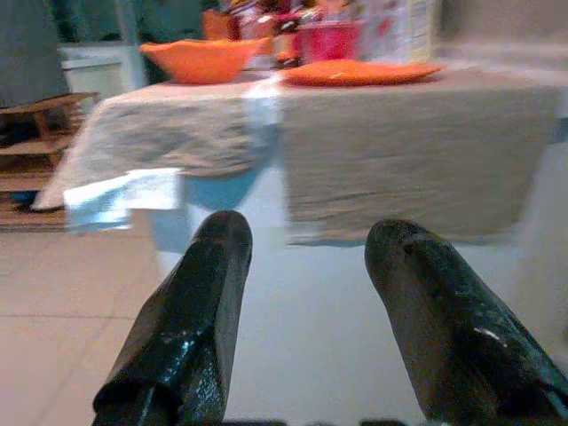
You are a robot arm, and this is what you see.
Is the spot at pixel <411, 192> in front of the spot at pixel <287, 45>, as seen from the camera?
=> yes
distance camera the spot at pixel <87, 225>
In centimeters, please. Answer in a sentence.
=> The camera is separated from the spot at pixel <87, 225> by 43.7 centimeters.
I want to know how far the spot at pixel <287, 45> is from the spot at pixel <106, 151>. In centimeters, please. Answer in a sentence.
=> The actual distance between the spot at pixel <287, 45> and the spot at pixel <106, 151> is close to 46.1 centimeters.
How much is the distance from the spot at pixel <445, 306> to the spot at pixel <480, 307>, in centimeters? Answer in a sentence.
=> The straight-line distance between the spot at pixel <445, 306> and the spot at pixel <480, 307> is 0.5 centimeters.
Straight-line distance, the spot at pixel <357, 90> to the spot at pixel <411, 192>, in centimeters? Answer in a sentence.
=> Taking depth into account, the spot at pixel <357, 90> and the spot at pixel <411, 192> are 14.3 centimeters apart.
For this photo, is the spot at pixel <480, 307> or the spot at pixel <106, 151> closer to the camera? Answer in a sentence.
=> In the depth comparison of the spot at pixel <480, 307> and the spot at pixel <106, 151>, the closer one is the spot at pixel <480, 307>.
